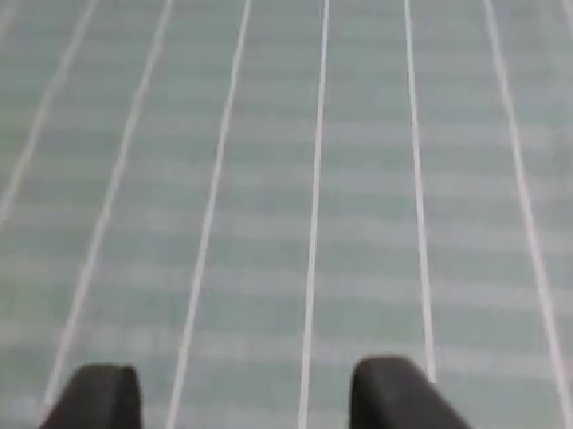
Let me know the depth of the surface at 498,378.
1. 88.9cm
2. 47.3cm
2
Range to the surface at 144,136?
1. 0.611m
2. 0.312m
1
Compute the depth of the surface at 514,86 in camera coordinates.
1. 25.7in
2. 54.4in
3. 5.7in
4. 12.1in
1
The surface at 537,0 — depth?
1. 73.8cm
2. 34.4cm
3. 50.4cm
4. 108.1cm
1
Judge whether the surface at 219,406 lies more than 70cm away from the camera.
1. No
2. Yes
1
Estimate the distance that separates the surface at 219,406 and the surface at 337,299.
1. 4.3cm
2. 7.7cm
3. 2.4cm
2
